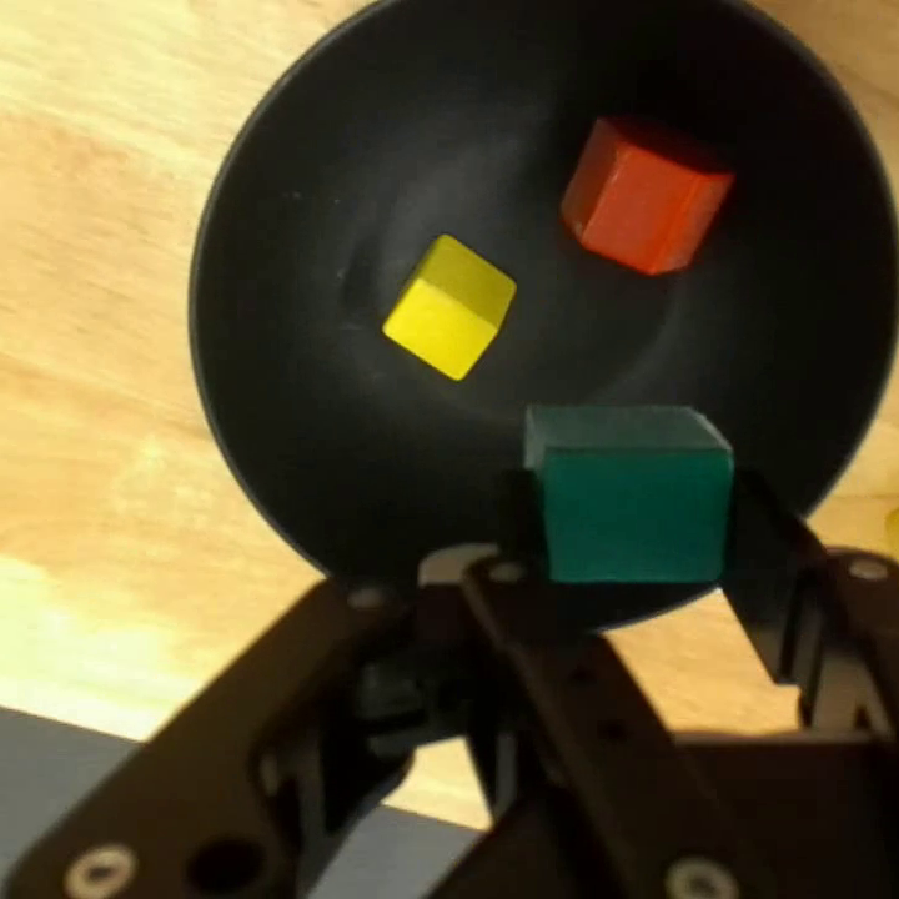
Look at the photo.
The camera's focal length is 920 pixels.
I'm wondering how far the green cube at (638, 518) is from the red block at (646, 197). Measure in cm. ~10 centimetres
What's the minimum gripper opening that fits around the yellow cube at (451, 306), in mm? ~29 millimetres
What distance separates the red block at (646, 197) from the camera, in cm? ~23 centimetres
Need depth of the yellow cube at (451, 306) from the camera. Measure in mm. ~256 millimetres
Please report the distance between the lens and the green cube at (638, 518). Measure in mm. ~157 millimetres
